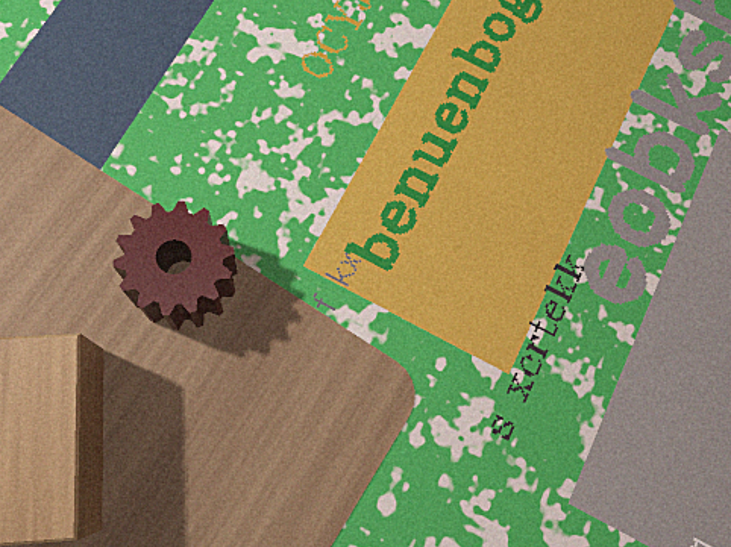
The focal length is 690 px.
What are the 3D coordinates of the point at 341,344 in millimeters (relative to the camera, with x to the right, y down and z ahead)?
(-7, 21, 202)

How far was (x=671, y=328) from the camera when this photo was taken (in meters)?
0.22

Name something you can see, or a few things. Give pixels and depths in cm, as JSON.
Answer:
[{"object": "gear", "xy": [169, 249], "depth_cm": 18.8}]

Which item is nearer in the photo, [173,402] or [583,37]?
[173,402]

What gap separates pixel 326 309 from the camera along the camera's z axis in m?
0.20

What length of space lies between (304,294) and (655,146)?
127 mm

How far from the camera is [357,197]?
0.707 feet

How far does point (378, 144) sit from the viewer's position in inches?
8.71

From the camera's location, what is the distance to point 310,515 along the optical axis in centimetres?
18.8

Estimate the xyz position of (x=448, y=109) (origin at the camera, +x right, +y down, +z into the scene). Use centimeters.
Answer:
(2.7, -5.3, 22.8)

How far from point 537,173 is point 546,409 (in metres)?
0.07

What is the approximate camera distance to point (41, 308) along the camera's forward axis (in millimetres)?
192

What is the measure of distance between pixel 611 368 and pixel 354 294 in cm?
8.1

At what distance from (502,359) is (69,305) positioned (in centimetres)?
12.9

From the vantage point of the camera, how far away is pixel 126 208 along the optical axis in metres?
0.20

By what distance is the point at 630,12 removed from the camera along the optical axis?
0.25 metres
